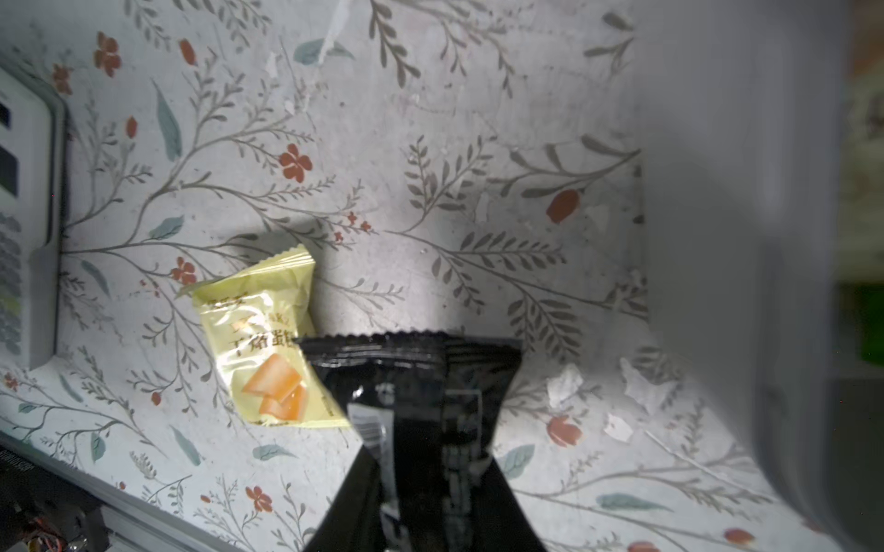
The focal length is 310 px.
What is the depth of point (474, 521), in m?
0.068
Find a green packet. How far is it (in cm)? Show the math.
Location: (250, 305)
Edges: (245, 269), (304, 426)
Apparent span = sqrt((304 - 245)^2 + (426 - 269)^2) = 168 px
Real span ≈ 7.0 cm
Distance = focal length * real span / apparent span = 310 * 7.0 / 168 = 12.9 cm
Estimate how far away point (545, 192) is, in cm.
10.0
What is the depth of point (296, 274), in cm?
11.8
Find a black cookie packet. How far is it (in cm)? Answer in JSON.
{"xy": [406, 493], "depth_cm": 6.8}
